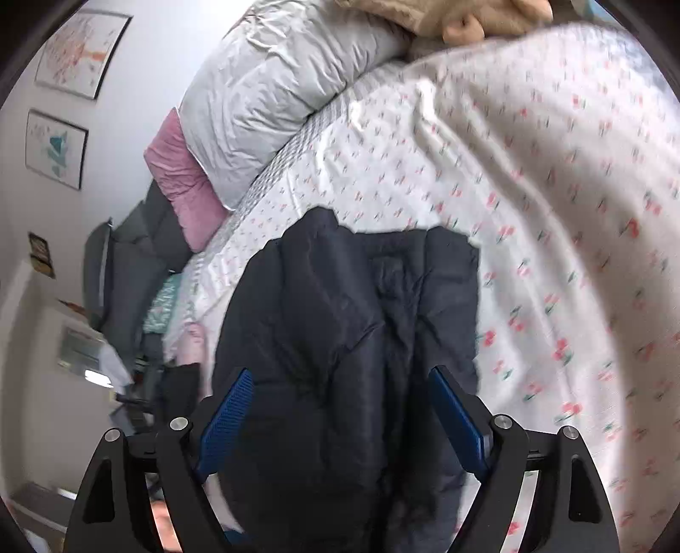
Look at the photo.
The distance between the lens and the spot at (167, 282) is 47.8 inches.
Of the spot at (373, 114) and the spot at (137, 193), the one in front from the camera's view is the spot at (373, 114).
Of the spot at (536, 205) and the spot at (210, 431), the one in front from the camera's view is the spot at (210, 431).
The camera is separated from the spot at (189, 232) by 38.3 inches.
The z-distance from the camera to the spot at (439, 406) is 3.8 inches.
